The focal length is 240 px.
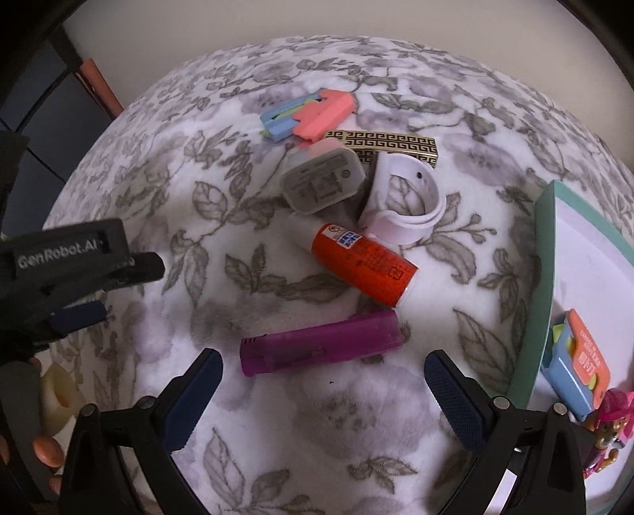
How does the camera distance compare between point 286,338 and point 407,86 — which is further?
point 407,86

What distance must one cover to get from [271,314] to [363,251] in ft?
0.20

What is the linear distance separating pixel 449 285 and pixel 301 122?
14.9 cm

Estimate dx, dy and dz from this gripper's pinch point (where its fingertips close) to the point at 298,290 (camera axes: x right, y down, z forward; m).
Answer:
(-0.014, -0.030, 0.002)

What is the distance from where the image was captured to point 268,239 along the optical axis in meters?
0.14

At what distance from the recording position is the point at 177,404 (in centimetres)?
6.4

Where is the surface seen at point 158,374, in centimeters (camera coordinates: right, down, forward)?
(-10.9, 6.3, 12.7)

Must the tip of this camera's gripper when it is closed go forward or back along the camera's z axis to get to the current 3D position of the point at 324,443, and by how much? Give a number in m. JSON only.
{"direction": "back", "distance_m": 0.026}

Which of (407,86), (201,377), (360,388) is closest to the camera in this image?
(201,377)

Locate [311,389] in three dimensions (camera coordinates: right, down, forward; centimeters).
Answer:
(-0.5, 5.5, 11.4)

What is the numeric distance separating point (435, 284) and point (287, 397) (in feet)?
0.32

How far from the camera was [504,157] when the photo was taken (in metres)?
0.14

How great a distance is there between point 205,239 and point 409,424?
168 mm

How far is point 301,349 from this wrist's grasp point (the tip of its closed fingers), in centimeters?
2.1

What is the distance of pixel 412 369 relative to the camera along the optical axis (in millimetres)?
110

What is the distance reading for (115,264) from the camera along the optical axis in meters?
0.07

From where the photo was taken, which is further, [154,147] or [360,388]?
[154,147]

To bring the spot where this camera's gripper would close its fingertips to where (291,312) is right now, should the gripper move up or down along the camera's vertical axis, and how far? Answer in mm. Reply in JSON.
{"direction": "up", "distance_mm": 19}

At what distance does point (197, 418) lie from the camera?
75 mm

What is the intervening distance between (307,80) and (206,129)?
0.12 metres

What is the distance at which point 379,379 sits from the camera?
11.1cm

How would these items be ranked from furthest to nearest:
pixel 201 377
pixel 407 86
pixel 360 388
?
pixel 407 86 → pixel 360 388 → pixel 201 377

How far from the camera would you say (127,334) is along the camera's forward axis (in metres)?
0.14

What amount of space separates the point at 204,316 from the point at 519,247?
0.671 ft

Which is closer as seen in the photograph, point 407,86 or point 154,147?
point 407,86

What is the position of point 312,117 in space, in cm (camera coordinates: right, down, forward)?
(-0.7, -12.1, 15.3)

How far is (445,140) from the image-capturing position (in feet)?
0.50
